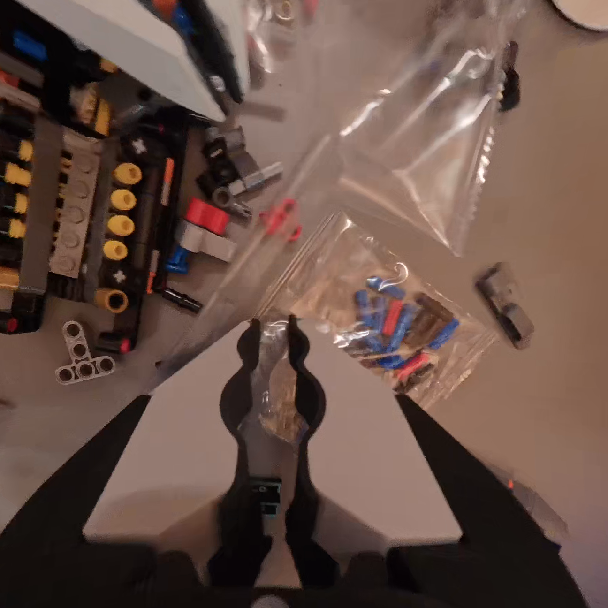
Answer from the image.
Work out how far the spot at (216, 444) is from the camera's viewpoint.
[A] 8 centimeters [B] 3 centimeters
Answer: [A]
So how far away from us is the spot at (55, 227) in this picture?
[A] 13 centimeters [B] 23 centimeters
Answer: [A]
Give me the depth of the spot at (504, 27).
[A] 30 centimeters [B] 17 centimeters [C] 56 centimeters
Answer: [B]
Could you estimate how far the spot at (581, 605) is from the camera?
[A] 3 centimeters [B] 5 centimeters
Answer: [B]
What's the z-distance of the spot at (392, 353) from the camera?
[A] 17 centimeters [B] 9 centimeters
Answer: [A]
Under 31 centimeters from the camera, the spot at (537, 308)?
[A] No [B] Yes
Answer: [B]
